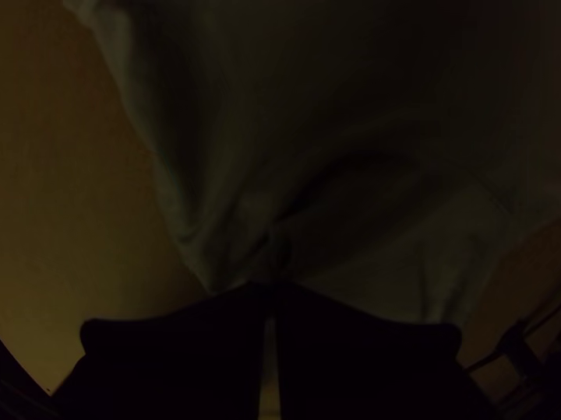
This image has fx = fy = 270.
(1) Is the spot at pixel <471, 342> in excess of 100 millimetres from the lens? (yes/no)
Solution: yes
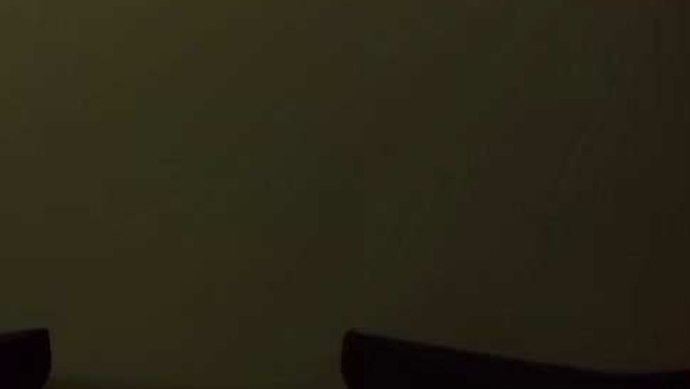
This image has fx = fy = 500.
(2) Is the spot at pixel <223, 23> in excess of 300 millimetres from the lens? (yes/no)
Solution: yes
